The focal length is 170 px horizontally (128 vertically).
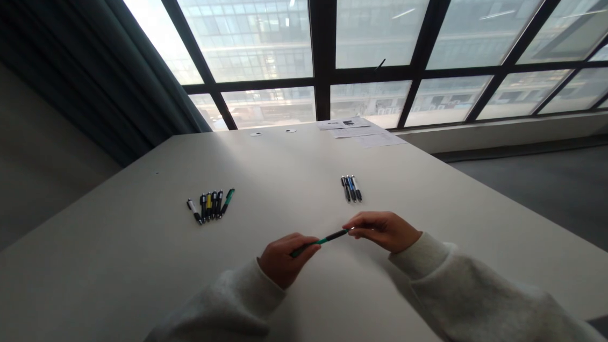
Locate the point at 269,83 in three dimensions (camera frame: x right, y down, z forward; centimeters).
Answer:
(-24.5, -84.9, 129.6)

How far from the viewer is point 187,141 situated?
39.71 inches

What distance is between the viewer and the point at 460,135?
5.015ft

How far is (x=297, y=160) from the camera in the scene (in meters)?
0.69

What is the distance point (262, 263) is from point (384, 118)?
6.275 ft

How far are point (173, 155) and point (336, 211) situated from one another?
850 mm

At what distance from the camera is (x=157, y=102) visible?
3.884ft

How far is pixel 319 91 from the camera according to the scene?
1.33 metres

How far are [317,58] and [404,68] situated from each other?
0.77m

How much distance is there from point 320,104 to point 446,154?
4.858 ft

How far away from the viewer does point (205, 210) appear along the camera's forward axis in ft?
1.54

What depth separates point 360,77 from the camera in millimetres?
1371

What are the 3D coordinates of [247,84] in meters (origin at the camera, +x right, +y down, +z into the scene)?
(-0.398, -0.823, 1.279)

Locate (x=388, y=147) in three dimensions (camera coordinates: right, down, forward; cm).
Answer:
(36.5, -13.1, 70.3)

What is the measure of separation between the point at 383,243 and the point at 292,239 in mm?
149

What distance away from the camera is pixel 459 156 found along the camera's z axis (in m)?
1.66

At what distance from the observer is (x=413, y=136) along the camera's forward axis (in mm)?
1535
